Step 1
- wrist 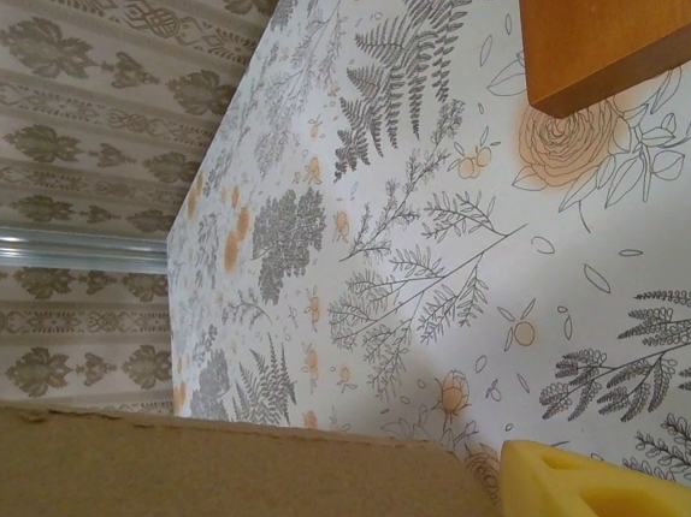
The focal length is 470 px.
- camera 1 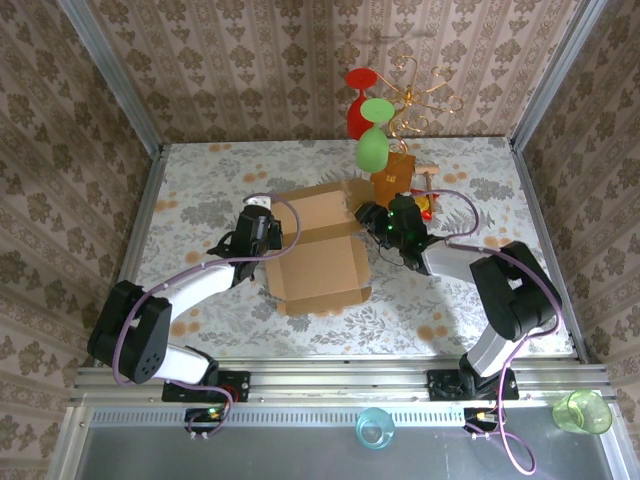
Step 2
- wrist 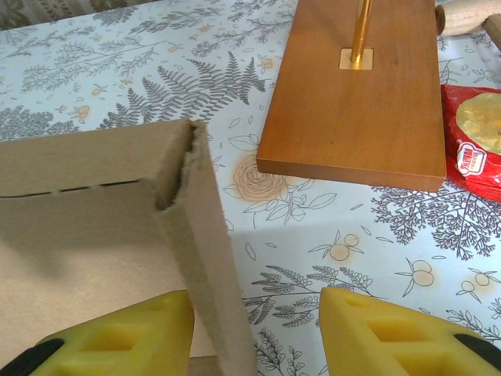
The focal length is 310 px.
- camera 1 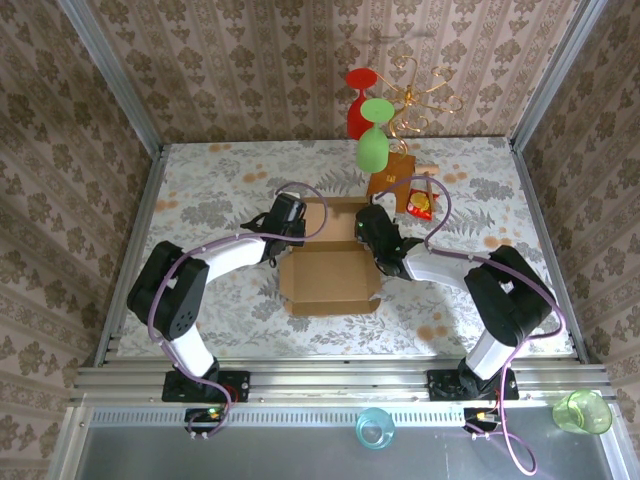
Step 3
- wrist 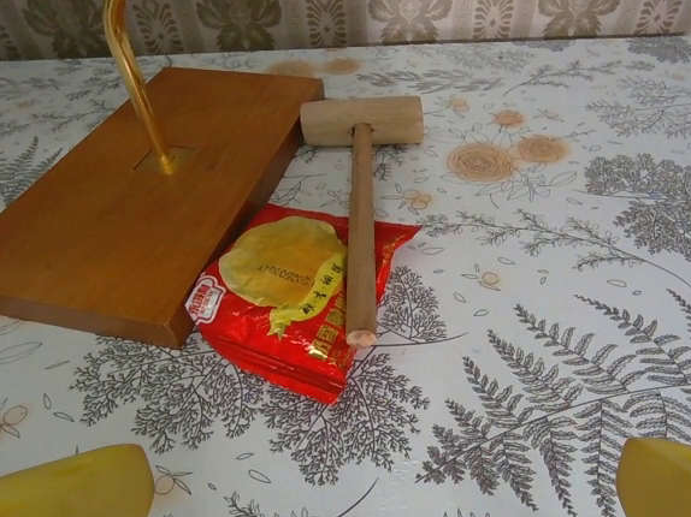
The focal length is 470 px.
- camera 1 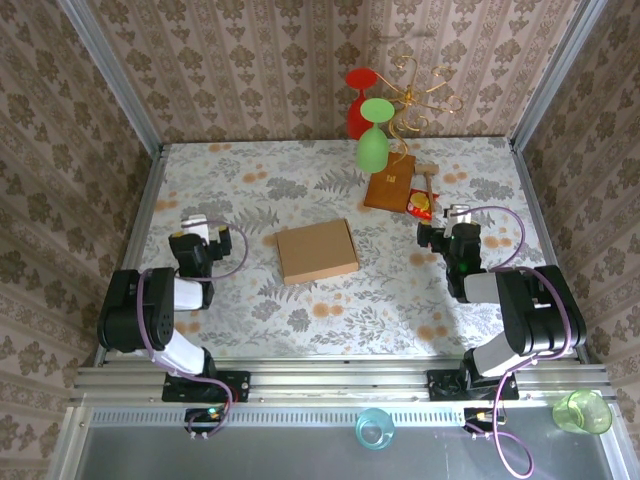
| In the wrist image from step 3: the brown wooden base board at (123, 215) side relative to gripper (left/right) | Left |
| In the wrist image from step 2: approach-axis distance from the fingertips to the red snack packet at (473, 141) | 10.8 cm |
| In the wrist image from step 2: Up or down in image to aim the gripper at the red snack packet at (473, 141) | Up |
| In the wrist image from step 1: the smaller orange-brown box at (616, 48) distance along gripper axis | 8.2 cm |
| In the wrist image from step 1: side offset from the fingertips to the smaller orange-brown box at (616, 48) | Right 6.9 cm |
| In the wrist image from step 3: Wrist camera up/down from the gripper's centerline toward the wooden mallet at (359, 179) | Up |
